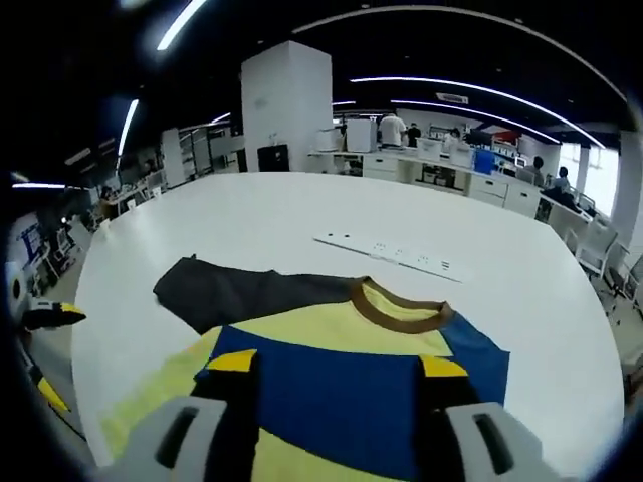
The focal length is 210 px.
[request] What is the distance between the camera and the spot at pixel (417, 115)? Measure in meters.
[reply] ~4.814 meters
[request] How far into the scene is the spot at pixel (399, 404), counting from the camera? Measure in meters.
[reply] ~0.150 meters
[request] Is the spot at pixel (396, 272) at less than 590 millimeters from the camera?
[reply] yes
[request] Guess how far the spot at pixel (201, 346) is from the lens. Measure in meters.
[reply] ~0.201 meters
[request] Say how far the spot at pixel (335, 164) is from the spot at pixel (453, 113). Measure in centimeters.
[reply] ~459.0 centimeters
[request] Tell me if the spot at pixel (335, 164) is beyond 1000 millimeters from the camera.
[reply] yes
